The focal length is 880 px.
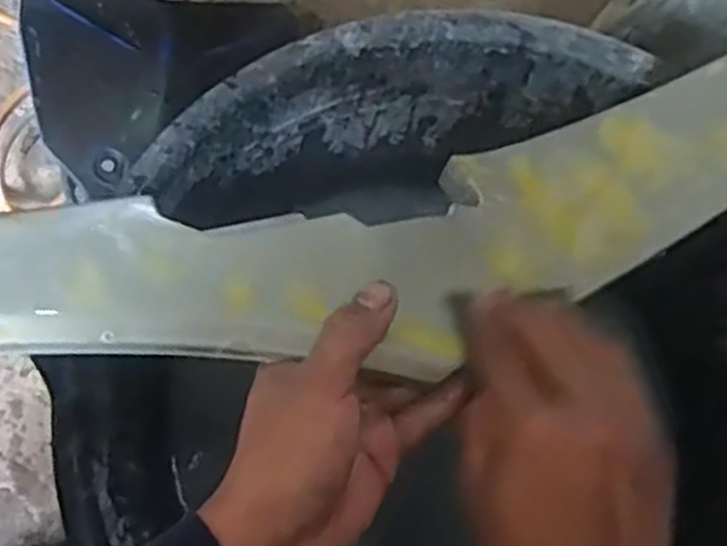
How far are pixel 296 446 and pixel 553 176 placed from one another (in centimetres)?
22.4

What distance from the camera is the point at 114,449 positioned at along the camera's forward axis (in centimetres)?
53.9

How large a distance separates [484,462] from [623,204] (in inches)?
7.29

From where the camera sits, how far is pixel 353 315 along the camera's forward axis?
0.378 m

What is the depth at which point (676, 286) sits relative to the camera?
0.631m

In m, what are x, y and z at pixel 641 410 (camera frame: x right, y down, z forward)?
(0.106, 0.054, 0.375)

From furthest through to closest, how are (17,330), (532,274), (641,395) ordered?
(532,274) → (641,395) → (17,330)

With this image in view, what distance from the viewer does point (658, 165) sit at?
0.504 metres

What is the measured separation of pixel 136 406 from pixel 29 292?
236 mm

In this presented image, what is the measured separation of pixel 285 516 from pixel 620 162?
0.277 meters

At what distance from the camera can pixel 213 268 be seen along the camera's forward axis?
1.224ft

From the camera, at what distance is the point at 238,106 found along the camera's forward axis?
1.886 ft

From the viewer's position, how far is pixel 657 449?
362mm

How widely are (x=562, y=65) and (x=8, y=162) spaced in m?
0.462

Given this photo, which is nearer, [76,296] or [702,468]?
[76,296]

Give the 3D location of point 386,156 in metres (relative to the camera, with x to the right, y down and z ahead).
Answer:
(0.013, -0.087, 0.664)

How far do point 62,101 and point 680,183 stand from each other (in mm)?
445

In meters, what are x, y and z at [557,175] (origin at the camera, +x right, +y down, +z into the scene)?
(0.098, -0.052, 0.489)

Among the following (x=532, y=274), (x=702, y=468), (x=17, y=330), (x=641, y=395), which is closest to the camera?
(x=17, y=330)

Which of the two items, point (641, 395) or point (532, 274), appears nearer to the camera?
point (641, 395)

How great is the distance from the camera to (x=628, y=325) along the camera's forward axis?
2.184 ft

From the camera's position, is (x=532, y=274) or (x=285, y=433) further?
(x=532, y=274)

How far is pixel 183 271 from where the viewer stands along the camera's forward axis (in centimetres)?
36.8
